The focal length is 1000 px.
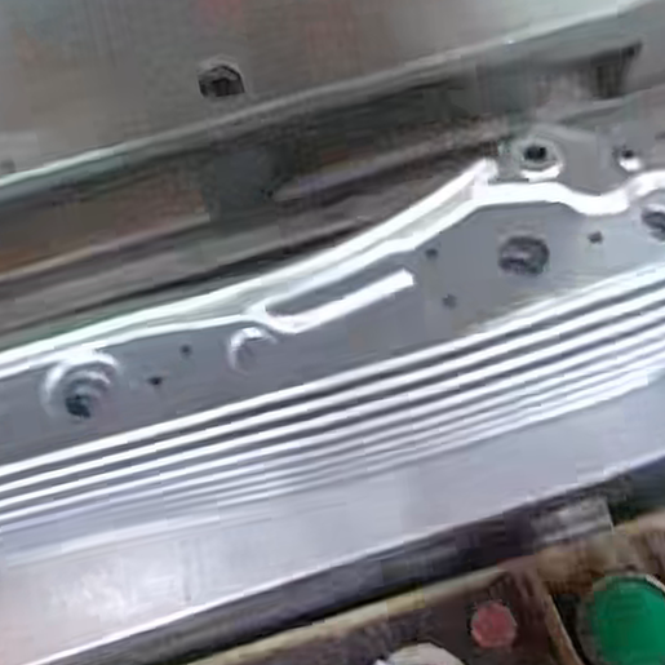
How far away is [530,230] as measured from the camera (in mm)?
517

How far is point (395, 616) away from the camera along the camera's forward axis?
0.670 meters

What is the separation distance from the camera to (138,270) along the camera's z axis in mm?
620

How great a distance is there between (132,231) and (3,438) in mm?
170

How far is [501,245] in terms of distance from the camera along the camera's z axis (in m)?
0.515

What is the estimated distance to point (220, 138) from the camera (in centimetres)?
61.5

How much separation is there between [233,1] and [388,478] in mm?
284

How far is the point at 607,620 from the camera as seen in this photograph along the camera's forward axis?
2.138ft

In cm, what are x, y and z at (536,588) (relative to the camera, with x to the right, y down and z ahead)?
(13.9, 17.5, 66.7)

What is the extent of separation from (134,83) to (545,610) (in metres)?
0.423

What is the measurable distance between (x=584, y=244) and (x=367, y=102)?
17.6cm

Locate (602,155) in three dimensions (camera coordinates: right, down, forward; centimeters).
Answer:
(14.0, -9.0, 52.7)

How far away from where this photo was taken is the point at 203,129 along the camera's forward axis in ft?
2.011

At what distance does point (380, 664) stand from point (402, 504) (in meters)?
0.144

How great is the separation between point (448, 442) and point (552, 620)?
0.595 feet

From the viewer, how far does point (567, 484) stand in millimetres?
576

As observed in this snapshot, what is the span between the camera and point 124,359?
0.501m

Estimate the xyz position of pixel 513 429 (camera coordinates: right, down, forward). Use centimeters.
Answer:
(10.3, 5.6, 56.4)
